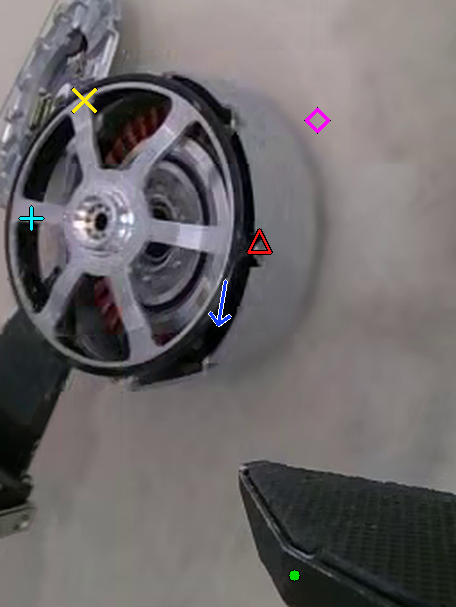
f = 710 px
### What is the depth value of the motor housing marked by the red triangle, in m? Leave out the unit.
0.177

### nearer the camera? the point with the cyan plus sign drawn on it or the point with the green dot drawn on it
point with the green dot drawn on it

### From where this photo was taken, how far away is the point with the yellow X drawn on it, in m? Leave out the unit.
0.201

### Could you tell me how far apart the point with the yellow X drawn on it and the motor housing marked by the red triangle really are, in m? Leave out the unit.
0.070

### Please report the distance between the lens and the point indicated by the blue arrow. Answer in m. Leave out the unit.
0.185

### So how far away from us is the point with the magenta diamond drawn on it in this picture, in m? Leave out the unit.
0.188

